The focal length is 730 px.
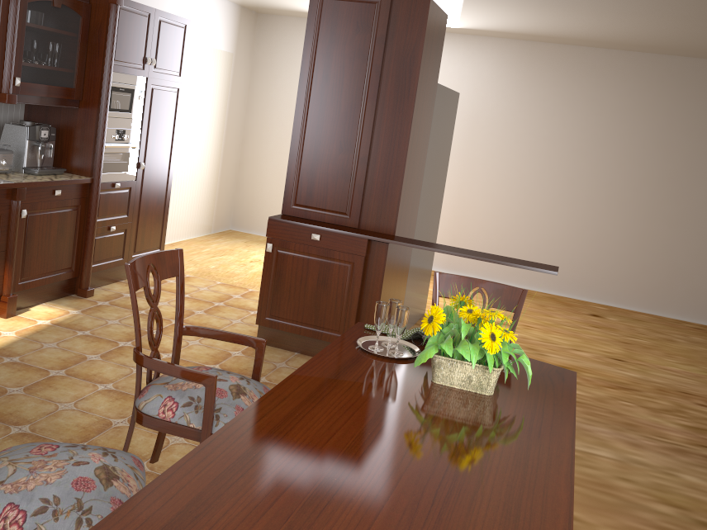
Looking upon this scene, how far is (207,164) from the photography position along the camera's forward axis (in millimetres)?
7520

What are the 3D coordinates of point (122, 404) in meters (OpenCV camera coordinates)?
(-1.07, 0.64, 3.43)

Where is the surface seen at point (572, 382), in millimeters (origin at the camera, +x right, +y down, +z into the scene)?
(664, 353, 2263)

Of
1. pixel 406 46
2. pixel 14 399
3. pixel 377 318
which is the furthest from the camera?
pixel 406 46

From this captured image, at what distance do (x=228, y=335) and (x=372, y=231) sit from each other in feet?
6.59

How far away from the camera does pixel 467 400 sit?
1.98 meters

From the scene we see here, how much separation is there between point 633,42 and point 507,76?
1.29 metres

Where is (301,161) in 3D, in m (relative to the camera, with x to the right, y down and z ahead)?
(-0.31, -0.63, 4.41)

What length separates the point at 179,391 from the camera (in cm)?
220

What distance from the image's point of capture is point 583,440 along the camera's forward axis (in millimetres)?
3848

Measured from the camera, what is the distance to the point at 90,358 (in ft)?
12.8

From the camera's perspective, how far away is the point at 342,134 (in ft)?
14.1

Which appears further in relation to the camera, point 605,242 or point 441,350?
point 605,242

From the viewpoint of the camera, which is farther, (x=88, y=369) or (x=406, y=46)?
(x=406, y=46)

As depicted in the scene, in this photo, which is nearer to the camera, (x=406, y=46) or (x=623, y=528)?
(x=623, y=528)

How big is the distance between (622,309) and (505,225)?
53.9 inches

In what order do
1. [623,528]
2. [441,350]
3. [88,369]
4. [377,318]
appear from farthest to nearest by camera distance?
1. [88,369]
2. [623,528]
3. [377,318]
4. [441,350]

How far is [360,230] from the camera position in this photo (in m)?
4.32

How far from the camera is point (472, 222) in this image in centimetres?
754

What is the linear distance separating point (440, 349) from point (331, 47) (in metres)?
2.63

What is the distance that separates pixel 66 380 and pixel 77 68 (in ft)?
7.03

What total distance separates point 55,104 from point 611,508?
12.6 feet

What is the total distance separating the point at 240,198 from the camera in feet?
27.1
